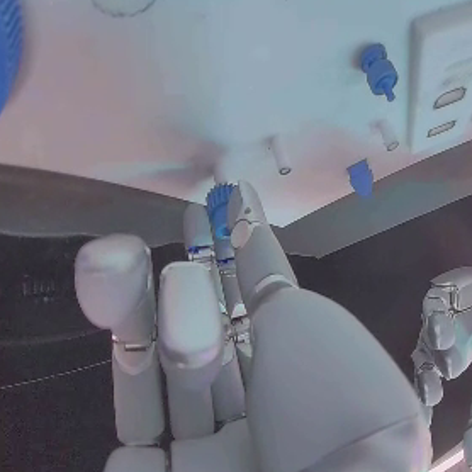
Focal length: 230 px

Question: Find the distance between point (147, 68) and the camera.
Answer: 7.7 cm

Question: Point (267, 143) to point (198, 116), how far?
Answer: 5.0 cm

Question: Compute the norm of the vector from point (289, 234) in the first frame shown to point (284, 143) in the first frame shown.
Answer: 21.0 cm

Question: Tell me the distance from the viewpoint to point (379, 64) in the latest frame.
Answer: 8.3 cm

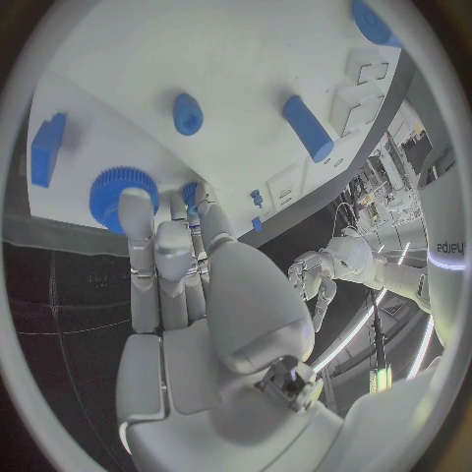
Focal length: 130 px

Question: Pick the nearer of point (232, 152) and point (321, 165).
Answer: point (232, 152)

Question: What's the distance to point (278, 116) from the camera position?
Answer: 8.3 cm

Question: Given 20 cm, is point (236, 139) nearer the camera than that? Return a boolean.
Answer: true

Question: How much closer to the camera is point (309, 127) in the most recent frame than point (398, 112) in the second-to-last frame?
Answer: 5.6 cm

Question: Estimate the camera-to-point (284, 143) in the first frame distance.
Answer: 14.0 cm

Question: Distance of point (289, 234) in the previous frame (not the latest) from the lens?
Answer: 33.9 cm

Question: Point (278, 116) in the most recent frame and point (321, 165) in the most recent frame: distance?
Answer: 15.1 cm

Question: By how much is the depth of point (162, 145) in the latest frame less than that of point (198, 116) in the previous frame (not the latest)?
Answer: 2.9 cm

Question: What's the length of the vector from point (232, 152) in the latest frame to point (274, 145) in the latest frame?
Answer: 4.2 cm

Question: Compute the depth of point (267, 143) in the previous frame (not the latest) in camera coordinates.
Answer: 13.8 cm

